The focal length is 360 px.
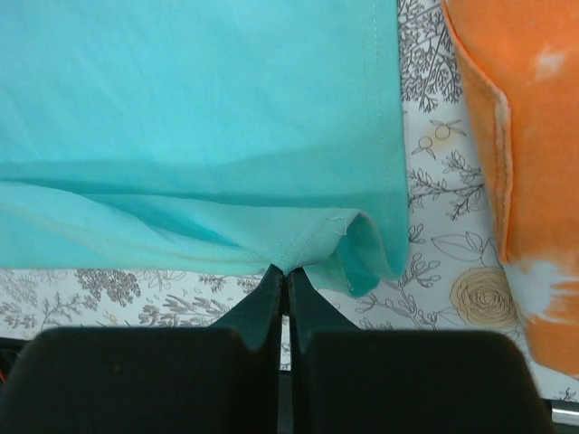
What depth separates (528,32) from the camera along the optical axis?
0.11 meters

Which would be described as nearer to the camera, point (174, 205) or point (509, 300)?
point (509, 300)

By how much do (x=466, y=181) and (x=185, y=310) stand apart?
227 millimetres

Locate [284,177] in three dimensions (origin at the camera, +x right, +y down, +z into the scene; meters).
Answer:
(-0.003, -0.026, 0.211)

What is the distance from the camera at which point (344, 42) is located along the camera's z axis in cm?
17.3

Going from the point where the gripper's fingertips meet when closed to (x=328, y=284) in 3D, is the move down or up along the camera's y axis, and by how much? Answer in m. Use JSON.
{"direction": "down", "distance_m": 0.020}

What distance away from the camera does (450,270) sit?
19.2 cm

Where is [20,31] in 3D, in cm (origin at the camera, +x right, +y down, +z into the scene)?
(-19.0, -13.4, 24.9)

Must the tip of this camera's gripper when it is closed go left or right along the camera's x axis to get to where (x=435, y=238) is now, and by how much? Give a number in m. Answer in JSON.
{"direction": "right", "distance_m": 0.079}

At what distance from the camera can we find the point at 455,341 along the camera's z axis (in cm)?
3.3

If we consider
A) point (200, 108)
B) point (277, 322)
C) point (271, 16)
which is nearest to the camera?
point (277, 322)

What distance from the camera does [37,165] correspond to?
0.965 ft

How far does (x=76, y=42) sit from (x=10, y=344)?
40.5 cm

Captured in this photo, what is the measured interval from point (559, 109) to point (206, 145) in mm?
179

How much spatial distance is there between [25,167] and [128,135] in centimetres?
12.8

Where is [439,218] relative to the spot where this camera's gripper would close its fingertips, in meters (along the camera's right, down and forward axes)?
(0.079, -0.020, 0.036)

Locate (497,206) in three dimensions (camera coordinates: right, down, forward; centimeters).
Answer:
(8.5, -0.6, 14.5)

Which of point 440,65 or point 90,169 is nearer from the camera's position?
point 440,65

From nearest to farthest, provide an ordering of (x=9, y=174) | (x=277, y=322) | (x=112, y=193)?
1. (x=277, y=322)
2. (x=112, y=193)
3. (x=9, y=174)

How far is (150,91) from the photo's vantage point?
0.744 feet

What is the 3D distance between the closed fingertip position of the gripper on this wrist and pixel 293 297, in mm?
49

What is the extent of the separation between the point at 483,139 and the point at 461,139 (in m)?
0.03

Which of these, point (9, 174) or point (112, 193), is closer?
point (112, 193)

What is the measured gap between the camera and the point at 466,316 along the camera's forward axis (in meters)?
0.20

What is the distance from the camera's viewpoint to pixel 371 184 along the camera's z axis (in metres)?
0.19

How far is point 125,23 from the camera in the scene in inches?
8.51

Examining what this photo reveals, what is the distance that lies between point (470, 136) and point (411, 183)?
35 mm
